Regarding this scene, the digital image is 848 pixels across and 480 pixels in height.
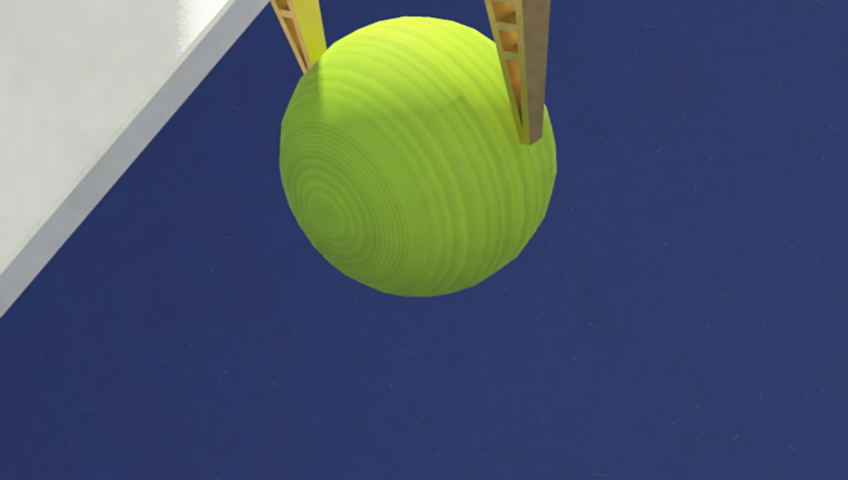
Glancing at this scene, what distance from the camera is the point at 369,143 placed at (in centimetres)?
48.7

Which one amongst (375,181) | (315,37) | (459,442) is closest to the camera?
(375,181)

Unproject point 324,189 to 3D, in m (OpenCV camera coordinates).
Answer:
(-0.028, -0.014, 0.499)

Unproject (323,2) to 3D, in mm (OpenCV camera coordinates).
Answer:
(-90, -214, 1585)

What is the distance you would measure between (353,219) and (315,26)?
0.250ft

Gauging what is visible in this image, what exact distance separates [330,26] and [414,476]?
42.6cm

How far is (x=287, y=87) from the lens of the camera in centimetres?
155.0

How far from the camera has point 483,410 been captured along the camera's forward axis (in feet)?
4.631

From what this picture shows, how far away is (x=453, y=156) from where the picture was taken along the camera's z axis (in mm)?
485

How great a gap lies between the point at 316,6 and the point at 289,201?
63mm

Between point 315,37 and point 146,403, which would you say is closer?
point 315,37

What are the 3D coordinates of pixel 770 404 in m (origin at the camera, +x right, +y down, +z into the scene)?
(0.276, 0.131, 1.400)

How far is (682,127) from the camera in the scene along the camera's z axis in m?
1.511

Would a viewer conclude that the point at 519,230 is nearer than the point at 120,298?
Yes

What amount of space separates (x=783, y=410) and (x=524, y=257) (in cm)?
24.5

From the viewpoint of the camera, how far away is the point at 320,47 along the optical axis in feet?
1.787

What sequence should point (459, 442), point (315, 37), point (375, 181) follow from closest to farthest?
1. point (375, 181)
2. point (315, 37)
3. point (459, 442)

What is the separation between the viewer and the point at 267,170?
1.515 metres

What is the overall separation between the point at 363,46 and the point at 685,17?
109.3 cm

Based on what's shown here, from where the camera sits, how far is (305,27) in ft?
1.767

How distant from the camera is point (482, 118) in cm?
48.9

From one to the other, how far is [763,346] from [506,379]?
0.209 meters

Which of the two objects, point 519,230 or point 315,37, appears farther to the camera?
point 315,37
